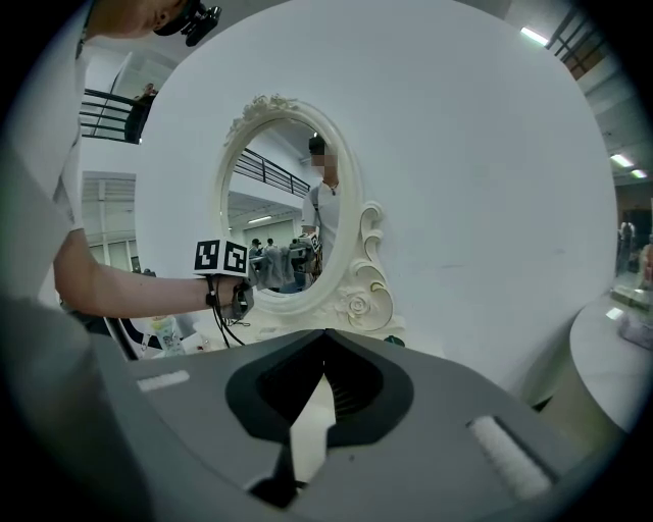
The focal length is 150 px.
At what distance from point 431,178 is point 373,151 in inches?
5.64

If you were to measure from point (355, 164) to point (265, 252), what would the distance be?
0.323 metres

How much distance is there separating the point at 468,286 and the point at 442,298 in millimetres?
74

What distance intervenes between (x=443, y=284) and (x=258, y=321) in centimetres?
56.0

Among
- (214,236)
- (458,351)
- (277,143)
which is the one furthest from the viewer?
(214,236)

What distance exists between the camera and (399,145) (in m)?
0.288

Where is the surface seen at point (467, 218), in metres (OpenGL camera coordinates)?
(0.316, 0.087, -0.274)

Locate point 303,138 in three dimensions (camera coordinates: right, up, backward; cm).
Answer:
(-7.2, 34.4, -37.7)

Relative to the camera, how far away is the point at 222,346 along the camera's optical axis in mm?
423

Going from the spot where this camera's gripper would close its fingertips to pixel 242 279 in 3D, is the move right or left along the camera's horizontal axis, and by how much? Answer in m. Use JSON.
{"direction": "left", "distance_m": 0.167}

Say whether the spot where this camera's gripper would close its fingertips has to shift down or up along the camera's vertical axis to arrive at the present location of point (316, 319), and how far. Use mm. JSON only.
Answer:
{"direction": "down", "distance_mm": 126}

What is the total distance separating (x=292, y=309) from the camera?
435mm

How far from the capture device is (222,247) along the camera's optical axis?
0.231 m

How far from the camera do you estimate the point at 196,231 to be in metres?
0.528

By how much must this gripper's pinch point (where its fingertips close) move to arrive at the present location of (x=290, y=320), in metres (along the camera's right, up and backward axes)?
(-0.110, -0.142, -0.338)

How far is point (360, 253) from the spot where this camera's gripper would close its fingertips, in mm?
264

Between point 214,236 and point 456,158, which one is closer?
point 456,158

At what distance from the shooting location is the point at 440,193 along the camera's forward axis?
0.931ft

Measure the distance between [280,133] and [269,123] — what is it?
0.189 ft

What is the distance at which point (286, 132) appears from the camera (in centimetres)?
39.2

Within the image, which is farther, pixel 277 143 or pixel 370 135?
pixel 277 143

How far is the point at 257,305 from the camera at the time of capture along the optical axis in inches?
18.49

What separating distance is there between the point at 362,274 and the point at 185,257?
812 millimetres

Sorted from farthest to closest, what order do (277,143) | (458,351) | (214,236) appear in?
(214,236) > (277,143) > (458,351)

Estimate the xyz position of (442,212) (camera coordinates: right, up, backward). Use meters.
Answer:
(0.253, 0.099, -0.290)

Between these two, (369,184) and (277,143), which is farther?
(277,143)

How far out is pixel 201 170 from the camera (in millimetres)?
473
